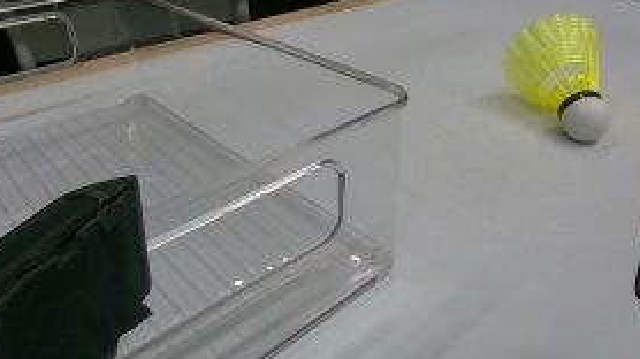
### Estimate the shuttlecock's real width, not how big it looks in the image.
Close to 2.0 in.

### Estimate the camera's range to the shuttlecock.
Maybe 12.3 in.

